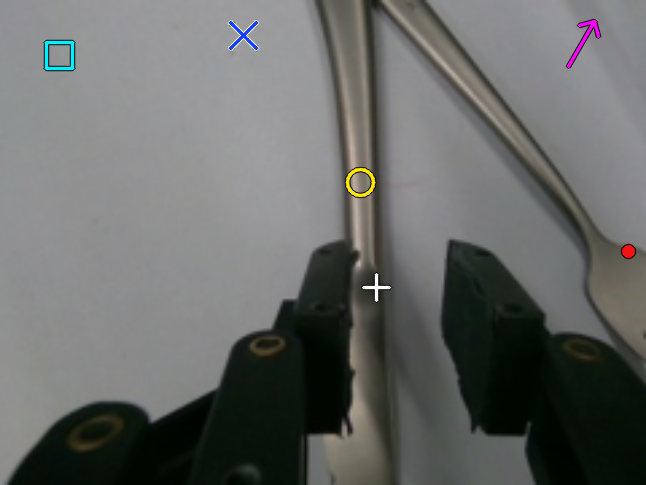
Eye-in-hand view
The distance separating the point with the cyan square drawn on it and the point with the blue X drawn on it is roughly 0.064m.
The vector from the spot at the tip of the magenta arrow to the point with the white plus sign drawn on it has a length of 0.110m.
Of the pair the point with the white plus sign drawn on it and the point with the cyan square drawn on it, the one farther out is the point with the cyan square drawn on it.
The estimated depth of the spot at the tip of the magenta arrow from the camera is 0.134m.
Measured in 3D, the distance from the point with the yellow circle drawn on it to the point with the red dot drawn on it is 0.083m.
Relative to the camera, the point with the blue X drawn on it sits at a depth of 0.149m.
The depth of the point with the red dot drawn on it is 0.124m.
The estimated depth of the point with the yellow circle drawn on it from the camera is 0.137m.
